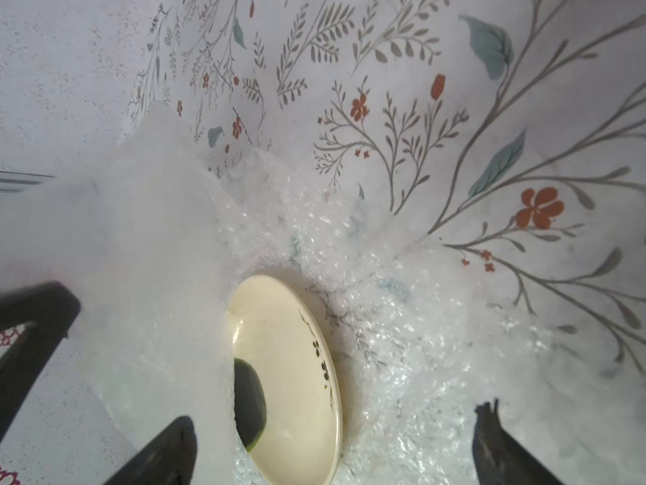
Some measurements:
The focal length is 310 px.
1. My fingers need to get to the dark flower motif at (544, 210). Left or right, up or down, forward or back, by how much each (inches)? No need to be exact.
right: 3, up: 2, forward: 2
2. Is the cream plate at (285, 374) right of the gripper or left of it?
left
3. Along the approach direction, how far is the cream plate at (285, 374) past the fingertips (inches)? No need to be exact.
5
